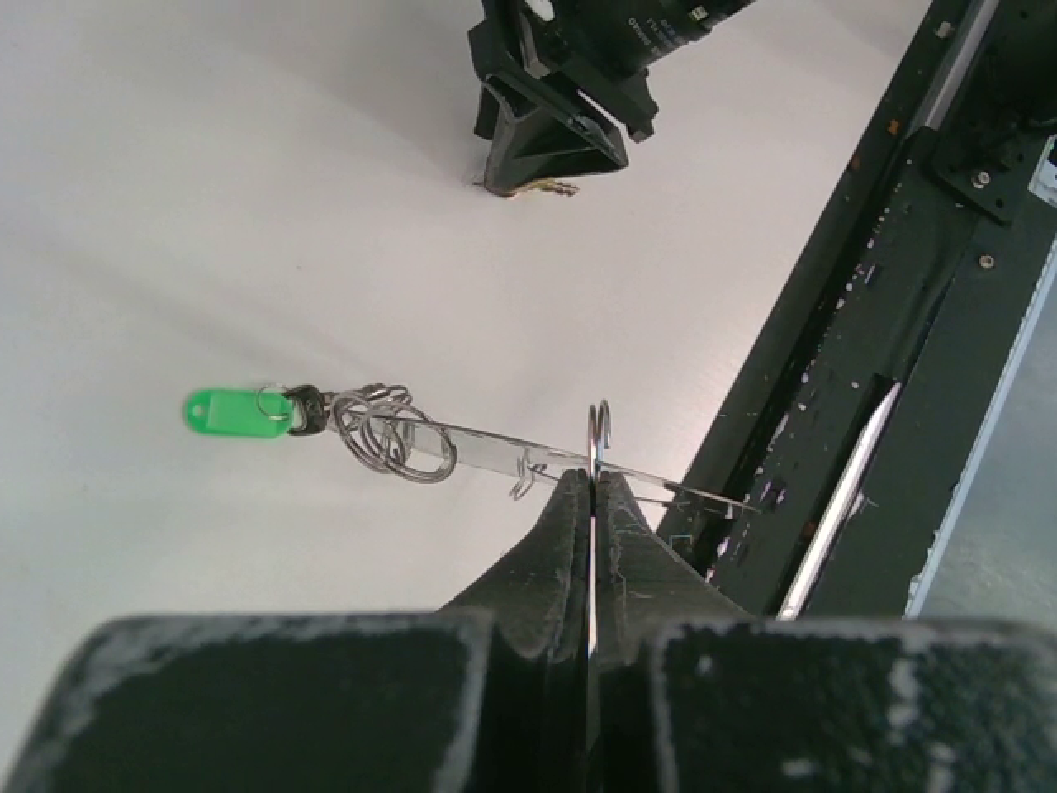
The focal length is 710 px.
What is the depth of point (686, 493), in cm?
39.7
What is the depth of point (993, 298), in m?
0.456
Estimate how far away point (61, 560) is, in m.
0.317
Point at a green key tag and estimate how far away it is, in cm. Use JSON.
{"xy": [225, 412], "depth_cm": 33.8}
